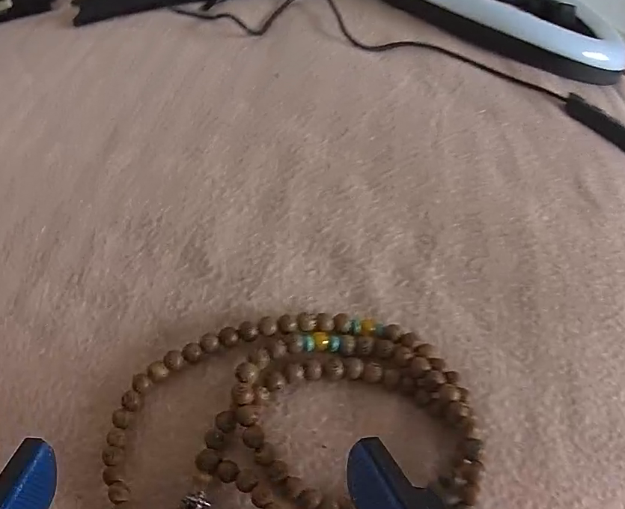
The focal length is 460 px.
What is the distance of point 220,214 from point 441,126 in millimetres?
125

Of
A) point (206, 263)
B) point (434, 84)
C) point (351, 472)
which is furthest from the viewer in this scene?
point (434, 84)

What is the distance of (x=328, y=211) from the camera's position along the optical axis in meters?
0.184

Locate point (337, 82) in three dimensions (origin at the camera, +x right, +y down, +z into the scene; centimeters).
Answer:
(1.7, -9.4, 24.2)

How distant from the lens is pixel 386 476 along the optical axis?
9.3 cm

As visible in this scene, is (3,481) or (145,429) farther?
(145,429)

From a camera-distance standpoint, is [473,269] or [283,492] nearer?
[283,492]

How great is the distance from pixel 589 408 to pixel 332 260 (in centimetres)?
11.4

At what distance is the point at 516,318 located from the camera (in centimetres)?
16.2

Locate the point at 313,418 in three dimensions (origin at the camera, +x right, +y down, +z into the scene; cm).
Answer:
(0.2, 4.9, 13.4)

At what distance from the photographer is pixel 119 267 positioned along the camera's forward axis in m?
0.161

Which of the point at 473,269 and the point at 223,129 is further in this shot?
the point at 223,129

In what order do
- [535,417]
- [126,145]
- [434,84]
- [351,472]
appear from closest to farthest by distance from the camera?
[351,472]
[535,417]
[126,145]
[434,84]

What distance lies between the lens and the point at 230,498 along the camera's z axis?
4.59 inches

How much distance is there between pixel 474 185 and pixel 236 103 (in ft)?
0.398

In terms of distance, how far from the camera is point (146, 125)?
213 mm

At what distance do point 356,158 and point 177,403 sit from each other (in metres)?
0.130

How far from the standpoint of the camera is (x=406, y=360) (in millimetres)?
140

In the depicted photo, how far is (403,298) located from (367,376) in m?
0.034

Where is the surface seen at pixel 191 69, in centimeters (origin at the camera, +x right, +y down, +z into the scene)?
(-6.4, -10.9, 24.6)

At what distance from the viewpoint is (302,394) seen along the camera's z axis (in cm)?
13.9

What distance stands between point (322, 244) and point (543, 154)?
0.142 meters

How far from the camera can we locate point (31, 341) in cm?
14.0
